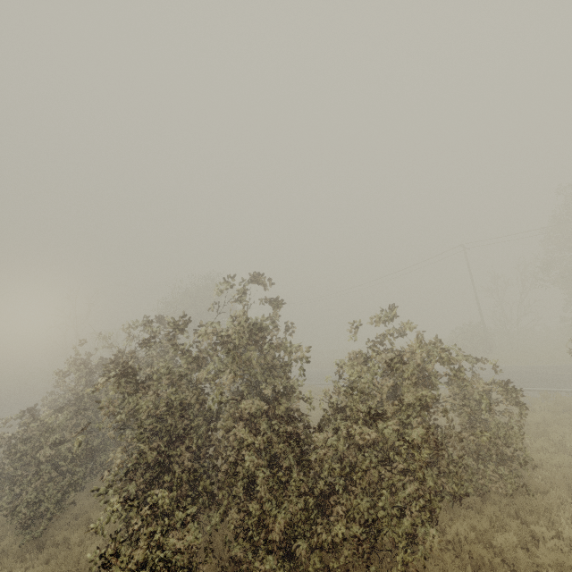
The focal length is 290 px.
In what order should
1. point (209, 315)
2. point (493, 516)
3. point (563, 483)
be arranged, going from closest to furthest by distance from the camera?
point (493, 516)
point (563, 483)
point (209, 315)

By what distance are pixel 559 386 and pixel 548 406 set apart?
371 cm

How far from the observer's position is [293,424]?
7.18 m

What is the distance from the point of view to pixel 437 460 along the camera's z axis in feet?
23.1

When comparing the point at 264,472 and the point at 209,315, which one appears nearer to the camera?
the point at 264,472

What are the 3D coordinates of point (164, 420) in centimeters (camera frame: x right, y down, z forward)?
(-336, 370, 787)

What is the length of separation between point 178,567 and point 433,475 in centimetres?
541

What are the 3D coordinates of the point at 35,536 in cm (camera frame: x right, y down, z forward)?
(-829, 829, 946)

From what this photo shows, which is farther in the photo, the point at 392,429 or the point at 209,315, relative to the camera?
the point at 209,315

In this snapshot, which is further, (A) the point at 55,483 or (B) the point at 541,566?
(A) the point at 55,483

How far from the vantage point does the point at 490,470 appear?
7.97 meters

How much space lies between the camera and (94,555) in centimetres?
430

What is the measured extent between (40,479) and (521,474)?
16613 millimetres

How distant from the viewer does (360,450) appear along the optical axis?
6902mm

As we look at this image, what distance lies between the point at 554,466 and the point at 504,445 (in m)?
3.30

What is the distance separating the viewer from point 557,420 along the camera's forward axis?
1151 centimetres

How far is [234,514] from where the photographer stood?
6605 millimetres

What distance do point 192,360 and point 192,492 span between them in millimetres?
3476

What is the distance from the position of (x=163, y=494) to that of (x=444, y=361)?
6953mm

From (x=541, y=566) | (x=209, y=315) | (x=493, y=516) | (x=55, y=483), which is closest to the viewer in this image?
(x=541, y=566)

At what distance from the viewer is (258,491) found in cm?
658

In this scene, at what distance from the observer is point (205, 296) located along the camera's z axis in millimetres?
31641
